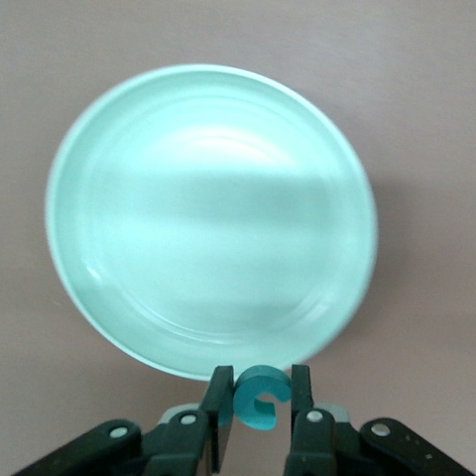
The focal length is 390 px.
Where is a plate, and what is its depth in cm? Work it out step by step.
Pixel: (213, 219)
Endpoints: (48, 243), (372, 197)
Size in the image = √((372 − 48)² + (243 − 197)²) = 327 px
True size ≈ 19.7 cm
Distance from the camera = focal length × true size ÷ size in the image = 390 × 19.7 ÷ 327 = 23.5 cm
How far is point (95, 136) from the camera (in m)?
0.226
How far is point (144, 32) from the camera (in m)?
0.224
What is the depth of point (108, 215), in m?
0.247
